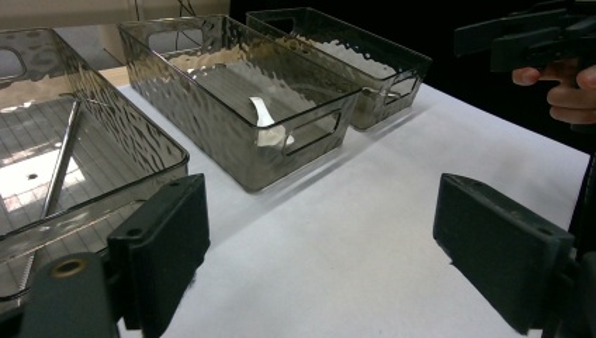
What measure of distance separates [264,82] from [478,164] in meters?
0.312

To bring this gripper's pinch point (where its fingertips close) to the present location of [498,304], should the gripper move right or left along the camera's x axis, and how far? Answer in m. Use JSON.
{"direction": "right", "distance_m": 0.038}

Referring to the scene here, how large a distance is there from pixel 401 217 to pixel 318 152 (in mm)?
110

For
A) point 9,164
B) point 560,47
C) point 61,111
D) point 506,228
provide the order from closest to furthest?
point 506,228
point 560,47
point 9,164
point 61,111

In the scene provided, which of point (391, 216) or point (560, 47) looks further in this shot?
point (391, 216)

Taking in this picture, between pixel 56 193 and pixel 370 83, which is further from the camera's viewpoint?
pixel 370 83

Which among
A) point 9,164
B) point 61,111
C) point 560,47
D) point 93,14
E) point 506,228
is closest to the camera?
point 506,228

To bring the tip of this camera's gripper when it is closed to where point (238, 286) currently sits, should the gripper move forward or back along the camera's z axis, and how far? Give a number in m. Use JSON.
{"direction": "forward", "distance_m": 0.108}

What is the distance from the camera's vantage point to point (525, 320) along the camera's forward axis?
6.6cm

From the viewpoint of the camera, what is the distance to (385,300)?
23.2 cm

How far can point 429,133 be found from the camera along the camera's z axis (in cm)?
44.0

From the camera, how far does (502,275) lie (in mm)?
70

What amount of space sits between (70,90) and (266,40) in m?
0.243

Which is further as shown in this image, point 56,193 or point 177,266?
point 56,193

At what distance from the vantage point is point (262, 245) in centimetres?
25.2

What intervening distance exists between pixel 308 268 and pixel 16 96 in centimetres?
35.9

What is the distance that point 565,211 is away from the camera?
35.2 centimetres

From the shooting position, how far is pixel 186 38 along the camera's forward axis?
0.428m

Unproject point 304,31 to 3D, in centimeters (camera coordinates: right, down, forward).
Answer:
(1.2, -26.8, 59.3)

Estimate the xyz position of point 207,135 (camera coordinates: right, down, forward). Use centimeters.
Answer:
(-9.0, -3.3, 30.4)

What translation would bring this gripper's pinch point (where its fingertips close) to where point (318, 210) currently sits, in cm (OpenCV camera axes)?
(1.0, 3.2, 17.8)

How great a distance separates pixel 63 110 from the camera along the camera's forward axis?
1.105 feet

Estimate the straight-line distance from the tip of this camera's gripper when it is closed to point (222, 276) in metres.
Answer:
0.148

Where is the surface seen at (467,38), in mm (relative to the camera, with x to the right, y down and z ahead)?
(160, -123, 286)

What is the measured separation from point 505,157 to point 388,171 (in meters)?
0.198

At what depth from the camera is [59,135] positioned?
306 mm

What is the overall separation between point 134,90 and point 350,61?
35.7cm
